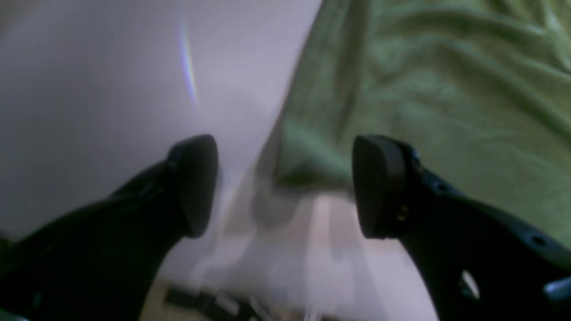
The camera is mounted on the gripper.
<question>For my depth test, please say which of pixel <407, 30> and pixel <332, 235> is the farther object.</question>
<answer>pixel <407, 30></answer>
<question>distance camera pixel <237, 213></question>
<answer>13.7 centimetres</answer>
<question>how far is it pixel <332, 235> to pixel <11, 177></question>
<answer>17.1 centimetres</answer>
<question>How far away does pixel <284, 288> sit from the point where this was shot?</question>
<answer>13.5 centimetres</answer>
